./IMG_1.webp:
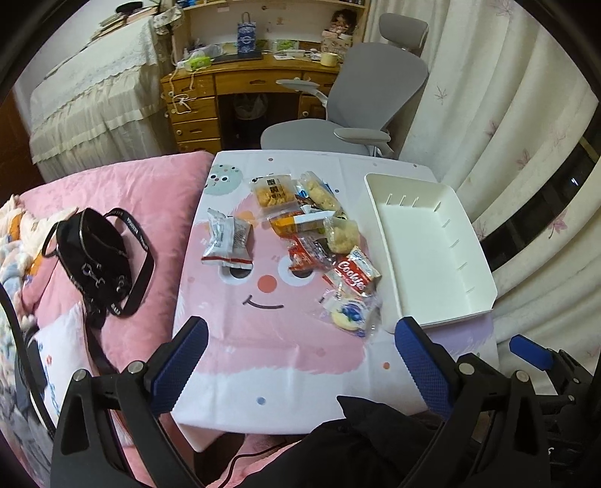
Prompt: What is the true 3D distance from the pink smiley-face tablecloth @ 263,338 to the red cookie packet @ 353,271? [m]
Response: 0.189 meters

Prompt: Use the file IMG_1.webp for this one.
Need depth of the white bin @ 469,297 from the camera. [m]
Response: 0.404 meters

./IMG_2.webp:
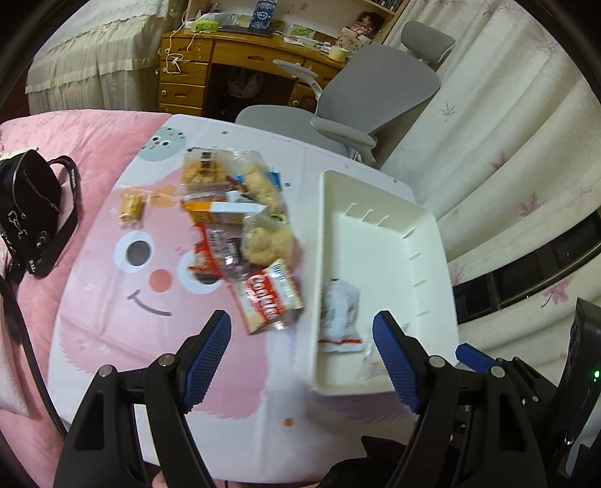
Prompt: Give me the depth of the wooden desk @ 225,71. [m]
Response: 1.108 meters

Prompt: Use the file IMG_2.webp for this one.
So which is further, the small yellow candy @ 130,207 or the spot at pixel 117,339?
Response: The small yellow candy @ 130,207

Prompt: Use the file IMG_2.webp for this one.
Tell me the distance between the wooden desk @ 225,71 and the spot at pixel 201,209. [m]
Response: 1.444 meters

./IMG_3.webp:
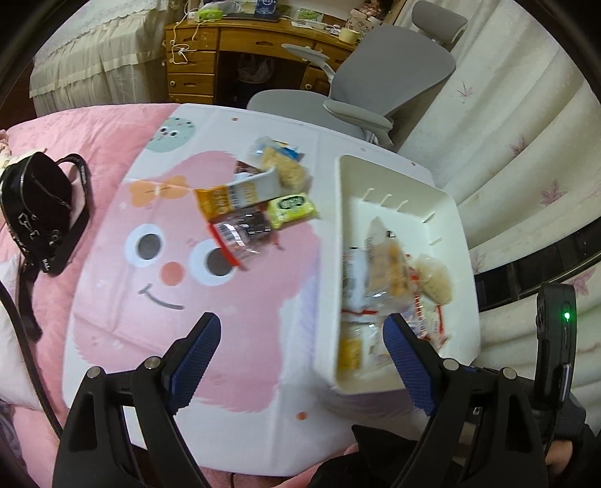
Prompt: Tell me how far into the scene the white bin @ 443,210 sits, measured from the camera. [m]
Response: 0.379 meters

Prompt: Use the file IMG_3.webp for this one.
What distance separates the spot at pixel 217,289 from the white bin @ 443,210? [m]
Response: 0.417 meters

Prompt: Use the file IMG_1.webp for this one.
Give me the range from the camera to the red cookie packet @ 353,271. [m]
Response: 0.389 meters

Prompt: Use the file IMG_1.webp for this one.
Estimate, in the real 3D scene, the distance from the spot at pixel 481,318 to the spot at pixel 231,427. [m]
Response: 0.548 meters

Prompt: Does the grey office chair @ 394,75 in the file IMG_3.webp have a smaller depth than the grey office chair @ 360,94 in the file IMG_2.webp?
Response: Yes

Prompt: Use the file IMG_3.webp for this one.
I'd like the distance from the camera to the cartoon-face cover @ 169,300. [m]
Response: 0.266 meters

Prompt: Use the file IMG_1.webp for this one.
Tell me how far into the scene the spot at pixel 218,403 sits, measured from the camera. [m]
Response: 0.297 meters

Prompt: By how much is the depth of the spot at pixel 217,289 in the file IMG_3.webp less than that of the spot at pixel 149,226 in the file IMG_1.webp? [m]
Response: 0.313 meters

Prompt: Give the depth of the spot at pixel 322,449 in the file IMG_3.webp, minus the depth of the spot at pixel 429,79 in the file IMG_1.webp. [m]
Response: -0.258 meters

